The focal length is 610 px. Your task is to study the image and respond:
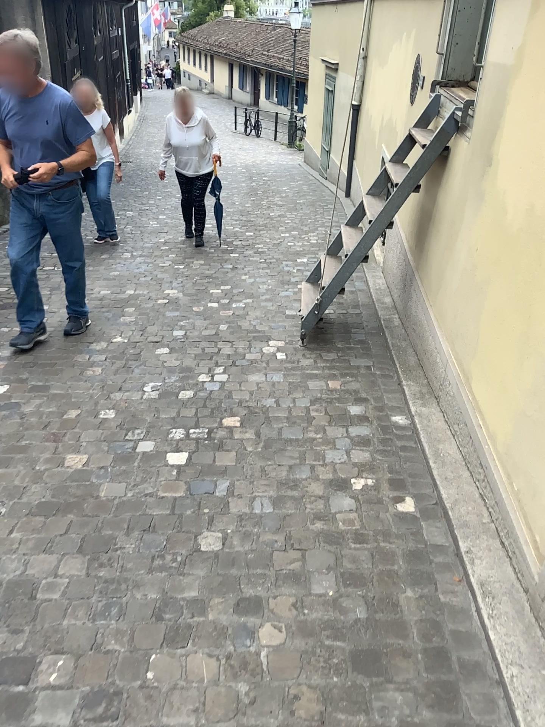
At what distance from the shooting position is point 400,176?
3348mm

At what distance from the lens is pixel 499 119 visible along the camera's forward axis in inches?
92.5

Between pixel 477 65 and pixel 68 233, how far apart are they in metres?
2.37

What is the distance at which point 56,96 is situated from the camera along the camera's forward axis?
10.6 ft

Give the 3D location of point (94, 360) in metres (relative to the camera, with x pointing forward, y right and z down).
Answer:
(3.51, -1.03, 0.03)

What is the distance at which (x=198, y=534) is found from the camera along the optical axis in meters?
2.11

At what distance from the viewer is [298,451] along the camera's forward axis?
2.62m

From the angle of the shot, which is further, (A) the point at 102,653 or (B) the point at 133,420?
(B) the point at 133,420

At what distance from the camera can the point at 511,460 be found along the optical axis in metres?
2.03

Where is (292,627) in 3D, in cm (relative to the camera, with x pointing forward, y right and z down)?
(173, 6, 77)

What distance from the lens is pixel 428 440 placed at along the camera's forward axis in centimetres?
267

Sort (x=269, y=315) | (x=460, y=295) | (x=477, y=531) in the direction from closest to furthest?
(x=477, y=531) → (x=460, y=295) → (x=269, y=315)

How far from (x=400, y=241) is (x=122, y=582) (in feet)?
9.97

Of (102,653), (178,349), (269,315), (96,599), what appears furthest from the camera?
(269,315)

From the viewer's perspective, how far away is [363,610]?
5.87 feet

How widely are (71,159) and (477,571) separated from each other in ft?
9.47

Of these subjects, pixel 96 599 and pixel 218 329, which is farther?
pixel 218 329

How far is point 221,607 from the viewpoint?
70.6 inches

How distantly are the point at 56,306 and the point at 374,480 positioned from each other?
2774mm

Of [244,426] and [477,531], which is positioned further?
[244,426]

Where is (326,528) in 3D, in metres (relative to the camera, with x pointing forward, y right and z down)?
(2.14, 0.19, 0.61)

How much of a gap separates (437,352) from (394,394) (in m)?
0.31

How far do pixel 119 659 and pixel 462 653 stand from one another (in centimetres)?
93
